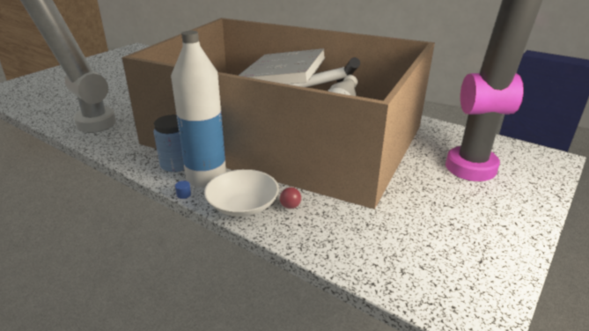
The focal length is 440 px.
what is distance of the ball at [290, 197] to the camera
(Unit: meters) 0.842 meters
Give me the range from the camera to the point at [186, 164]. (Unit: meters) 0.915 meters
Which is the far one, the bowl at [241, 192] or the point at [145, 135]? the point at [145, 135]
Estimate, in the real 3D scene, the distance from the bottle at [198, 113] to the point at [89, 123]. (Unit: meters) 0.444 meters
